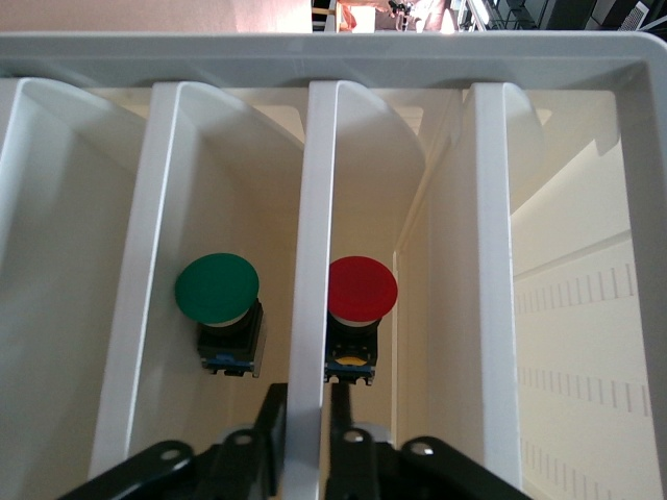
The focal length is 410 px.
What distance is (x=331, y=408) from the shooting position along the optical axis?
140 millimetres

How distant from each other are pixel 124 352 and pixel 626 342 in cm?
19.9

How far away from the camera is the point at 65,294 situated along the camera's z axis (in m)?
0.20

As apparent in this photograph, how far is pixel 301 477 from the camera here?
132mm

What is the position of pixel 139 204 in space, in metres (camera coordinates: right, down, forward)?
(-0.077, -0.019, 0.156)

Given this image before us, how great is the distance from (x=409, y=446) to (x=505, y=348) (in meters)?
0.05

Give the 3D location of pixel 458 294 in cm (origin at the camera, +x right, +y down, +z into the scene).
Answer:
(5.1, 1.7, 16.8)

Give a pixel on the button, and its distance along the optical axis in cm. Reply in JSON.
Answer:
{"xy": [362, 302], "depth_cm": 18.6}

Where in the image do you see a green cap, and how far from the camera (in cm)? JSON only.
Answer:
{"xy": [217, 302], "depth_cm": 18.2}

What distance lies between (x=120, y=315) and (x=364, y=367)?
0.387ft

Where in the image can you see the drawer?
[360,208]

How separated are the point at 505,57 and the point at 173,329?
176mm

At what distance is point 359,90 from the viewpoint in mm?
169

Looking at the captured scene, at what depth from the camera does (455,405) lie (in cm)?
16.4

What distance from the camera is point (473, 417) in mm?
140

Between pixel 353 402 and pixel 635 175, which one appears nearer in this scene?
pixel 635 175

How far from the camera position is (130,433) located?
5.51 inches

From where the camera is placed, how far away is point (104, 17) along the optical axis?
0.26 meters

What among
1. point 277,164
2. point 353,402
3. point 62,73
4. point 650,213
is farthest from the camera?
point 353,402

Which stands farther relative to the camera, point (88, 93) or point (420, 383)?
point (420, 383)
